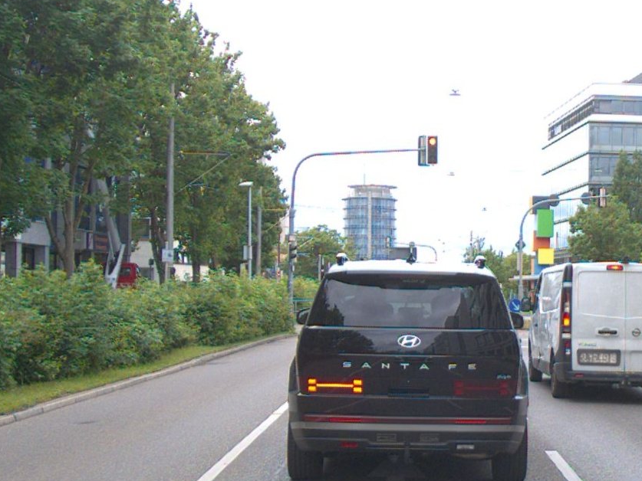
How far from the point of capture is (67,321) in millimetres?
19566

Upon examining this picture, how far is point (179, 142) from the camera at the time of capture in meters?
56.9

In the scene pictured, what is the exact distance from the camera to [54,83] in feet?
117

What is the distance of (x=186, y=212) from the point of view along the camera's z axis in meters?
60.6

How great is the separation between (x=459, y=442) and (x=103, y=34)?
25.9 metres

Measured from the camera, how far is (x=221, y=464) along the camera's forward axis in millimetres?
10805

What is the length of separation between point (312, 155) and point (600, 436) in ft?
99.6

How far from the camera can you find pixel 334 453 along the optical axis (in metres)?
8.69

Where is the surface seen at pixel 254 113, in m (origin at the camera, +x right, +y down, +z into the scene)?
(-3.72, -6.86, 71.55)

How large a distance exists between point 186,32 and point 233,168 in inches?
357

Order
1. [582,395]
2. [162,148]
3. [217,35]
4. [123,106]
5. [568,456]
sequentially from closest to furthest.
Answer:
[568,456] → [582,395] → [123,106] → [162,148] → [217,35]

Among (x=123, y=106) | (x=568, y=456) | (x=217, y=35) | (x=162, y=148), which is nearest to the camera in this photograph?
(x=568, y=456)

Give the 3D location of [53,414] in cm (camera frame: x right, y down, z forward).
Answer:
(-334, 209, 1595)

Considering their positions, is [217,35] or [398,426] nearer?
[398,426]

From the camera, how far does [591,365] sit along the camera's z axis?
17.0m

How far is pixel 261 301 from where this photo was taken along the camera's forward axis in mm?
35680

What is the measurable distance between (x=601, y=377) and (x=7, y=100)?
752 inches

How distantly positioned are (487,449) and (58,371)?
1149cm

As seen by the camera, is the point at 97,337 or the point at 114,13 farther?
the point at 114,13

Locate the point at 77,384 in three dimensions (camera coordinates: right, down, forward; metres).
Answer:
(-3.64, 2.07, 19.16)

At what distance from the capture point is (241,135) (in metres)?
63.9

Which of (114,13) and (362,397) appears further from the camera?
(114,13)

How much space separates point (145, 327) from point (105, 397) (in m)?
4.76
